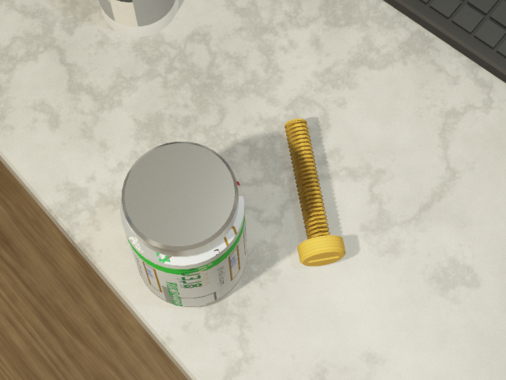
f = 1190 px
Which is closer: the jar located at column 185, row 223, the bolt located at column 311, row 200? the jar
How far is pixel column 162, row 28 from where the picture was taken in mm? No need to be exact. about 853 mm
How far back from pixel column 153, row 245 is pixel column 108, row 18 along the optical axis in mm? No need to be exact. about 170 mm
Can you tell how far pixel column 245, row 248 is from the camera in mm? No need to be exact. about 757 mm
